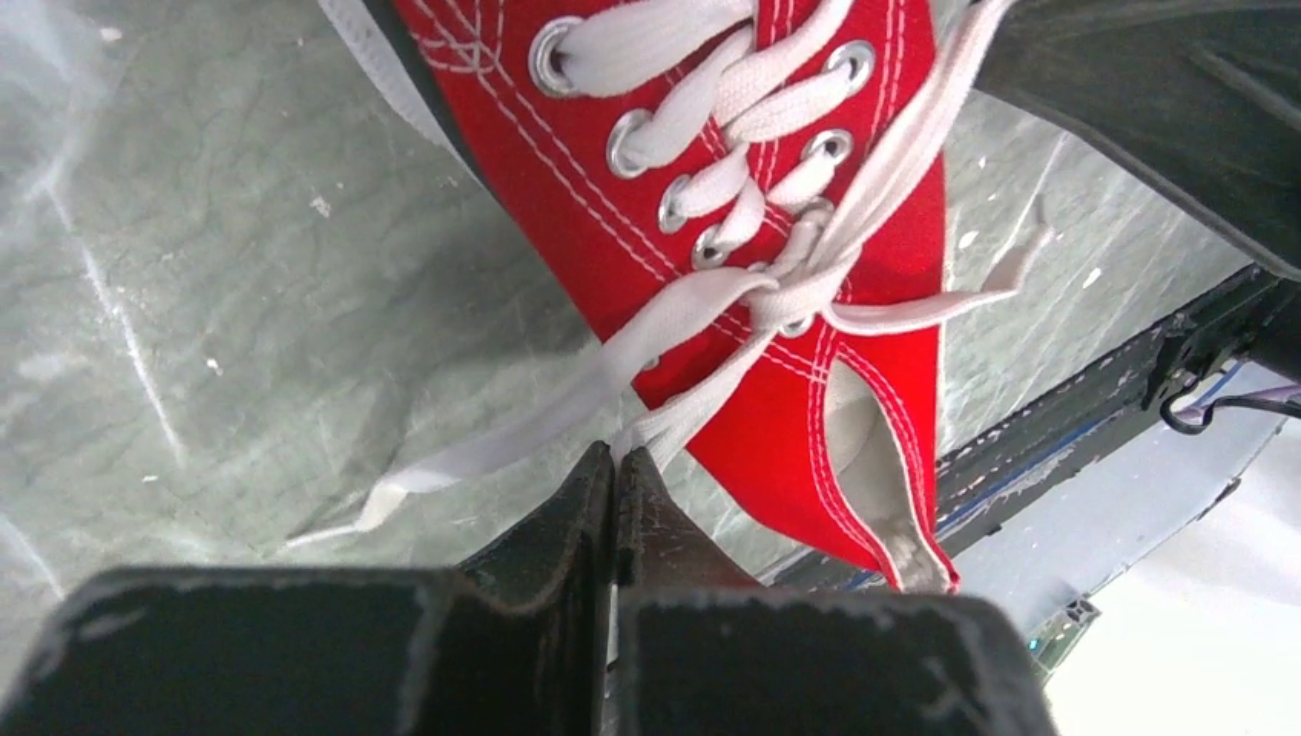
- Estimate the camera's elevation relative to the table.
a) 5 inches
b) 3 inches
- a)
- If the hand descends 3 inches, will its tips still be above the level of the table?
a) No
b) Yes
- a)
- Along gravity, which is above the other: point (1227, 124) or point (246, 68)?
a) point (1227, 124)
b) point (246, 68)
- a)
